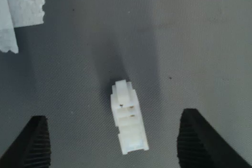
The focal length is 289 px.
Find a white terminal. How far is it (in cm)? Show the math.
Location: (128, 122)
Opposite edges: (119, 80), (135, 150)
Span in the image = sqrt((135 - 119)**2 + (150 - 80)**2) = 72 px
True span ~ 3.2 cm
Distance = focal length * true span / span in the image = 289 * 3.2 / 72 = 12.8 cm
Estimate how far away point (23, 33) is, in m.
0.137
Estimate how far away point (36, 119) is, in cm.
11.3
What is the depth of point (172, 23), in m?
0.136
